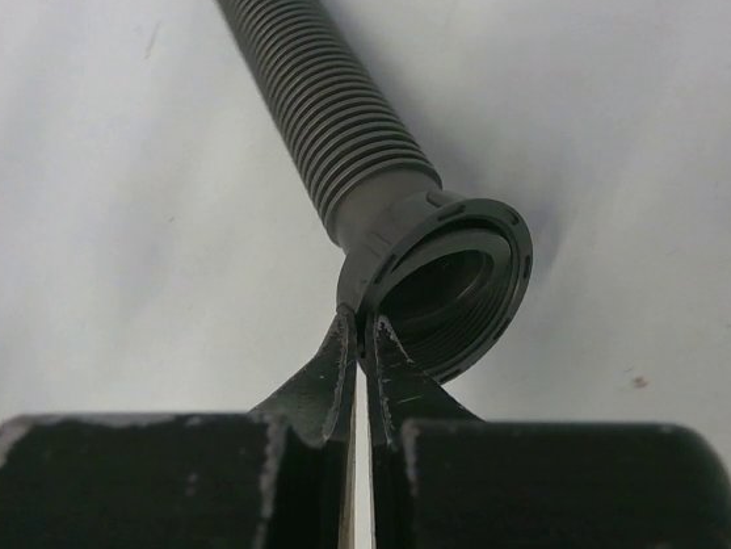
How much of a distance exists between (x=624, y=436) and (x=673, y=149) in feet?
0.635

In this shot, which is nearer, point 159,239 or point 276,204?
point 276,204

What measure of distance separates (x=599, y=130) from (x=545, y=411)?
0.114 meters

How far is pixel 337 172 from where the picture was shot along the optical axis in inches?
7.00

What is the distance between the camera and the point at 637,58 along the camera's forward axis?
19.7 centimetres

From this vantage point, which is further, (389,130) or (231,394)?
(231,394)

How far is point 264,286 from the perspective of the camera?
10.64 inches

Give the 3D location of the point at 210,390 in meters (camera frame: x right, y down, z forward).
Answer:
(-0.087, 0.064, 0.282)

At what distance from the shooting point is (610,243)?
0.642 feet

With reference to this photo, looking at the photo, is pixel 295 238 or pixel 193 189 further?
pixel 193 189

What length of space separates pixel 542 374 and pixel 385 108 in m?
0.121

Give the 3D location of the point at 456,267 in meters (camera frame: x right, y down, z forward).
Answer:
(0.031, -0.003, 0.178)

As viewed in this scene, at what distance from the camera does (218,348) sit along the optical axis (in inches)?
11.09

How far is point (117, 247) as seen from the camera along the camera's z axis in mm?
328

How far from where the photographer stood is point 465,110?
227 millimetres

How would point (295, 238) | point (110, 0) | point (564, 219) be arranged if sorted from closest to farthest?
point (564, 219), point (295, 238), point (110, 0)

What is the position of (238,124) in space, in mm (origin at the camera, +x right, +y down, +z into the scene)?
(-74, -87, 289)

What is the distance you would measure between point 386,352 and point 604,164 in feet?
0.459

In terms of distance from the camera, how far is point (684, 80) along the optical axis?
0.622ft

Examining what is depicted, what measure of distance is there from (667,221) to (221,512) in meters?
0.202

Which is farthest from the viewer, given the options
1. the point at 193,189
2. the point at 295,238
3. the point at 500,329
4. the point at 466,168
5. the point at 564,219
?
the point at 193,189

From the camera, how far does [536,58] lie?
21.5 centimetres

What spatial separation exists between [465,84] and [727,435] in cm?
17.2
